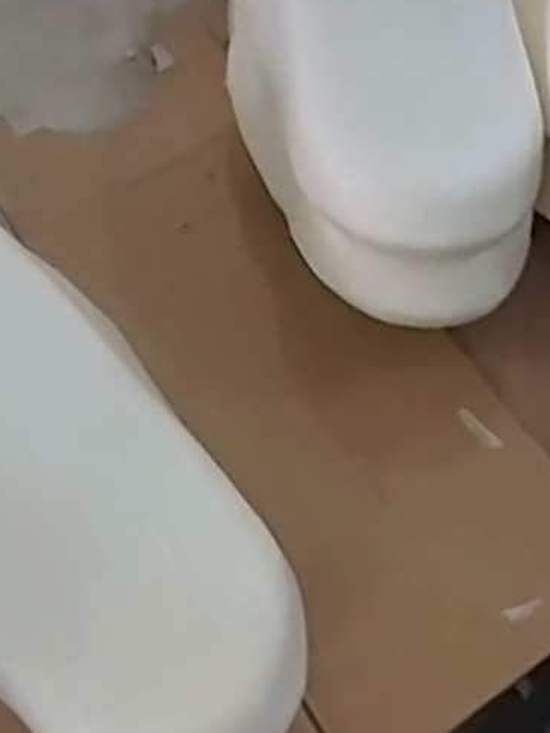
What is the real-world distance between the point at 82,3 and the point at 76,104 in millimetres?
111

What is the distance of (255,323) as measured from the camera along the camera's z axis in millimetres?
790

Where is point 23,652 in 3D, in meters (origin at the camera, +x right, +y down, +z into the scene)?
(-0.141, 0.159, 0.602)

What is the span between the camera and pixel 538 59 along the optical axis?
2.265 ft

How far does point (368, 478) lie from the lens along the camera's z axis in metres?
0.770

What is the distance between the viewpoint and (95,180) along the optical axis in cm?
87.4

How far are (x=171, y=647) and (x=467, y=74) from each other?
1.361ft

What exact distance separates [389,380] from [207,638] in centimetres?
25.5

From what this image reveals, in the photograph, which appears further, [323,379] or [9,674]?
[323,379]

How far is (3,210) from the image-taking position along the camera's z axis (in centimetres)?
86.2

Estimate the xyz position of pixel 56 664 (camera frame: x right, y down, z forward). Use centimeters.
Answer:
(-12.3, 16.7, 60.4)

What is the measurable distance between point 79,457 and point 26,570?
70mm

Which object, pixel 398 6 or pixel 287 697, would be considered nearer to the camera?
pixel 287 697

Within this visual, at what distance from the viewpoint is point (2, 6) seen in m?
0.934

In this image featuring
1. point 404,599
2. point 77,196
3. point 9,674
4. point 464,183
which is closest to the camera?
point 9,674

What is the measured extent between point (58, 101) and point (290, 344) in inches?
12.64

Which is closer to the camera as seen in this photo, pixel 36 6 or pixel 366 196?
pixel 366 196

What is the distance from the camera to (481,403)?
2.560 feet

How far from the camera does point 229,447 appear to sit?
0.770 meters

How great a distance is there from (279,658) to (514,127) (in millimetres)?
369

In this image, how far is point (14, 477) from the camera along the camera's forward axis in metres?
0.618

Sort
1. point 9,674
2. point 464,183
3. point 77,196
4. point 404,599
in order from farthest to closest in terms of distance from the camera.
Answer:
1. point 77,196
2. point 404,599
3. point 464,183
4. point 9,674

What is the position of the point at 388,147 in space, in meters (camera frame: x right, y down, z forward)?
(0.074, -0.145, 0.668)
